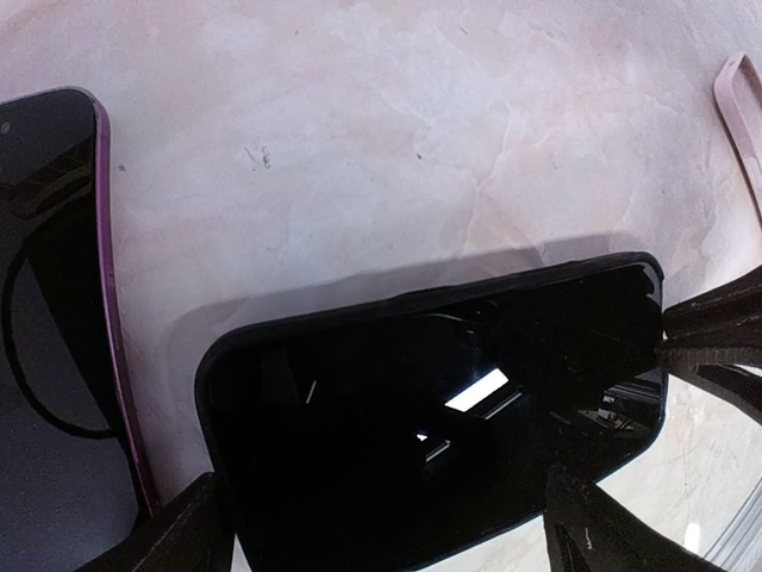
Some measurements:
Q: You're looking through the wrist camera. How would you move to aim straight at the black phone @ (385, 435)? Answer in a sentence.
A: Getting the TCP in line with the black phone @ (385, 435) takes 0.1 cm to the left and 1.1 cm up.
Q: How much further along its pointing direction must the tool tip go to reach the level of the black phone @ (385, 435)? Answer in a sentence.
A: The forward distance from the fingertips along the gripper's axis to the black phone @ (385, 435) is 1.0 cm.
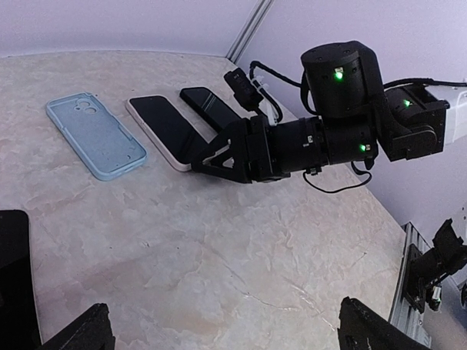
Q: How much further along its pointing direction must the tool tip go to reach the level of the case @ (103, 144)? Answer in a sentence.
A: The forward distance from the fingertips along the gripper's axis to the case @ (103, 144) is 23.6 cm.
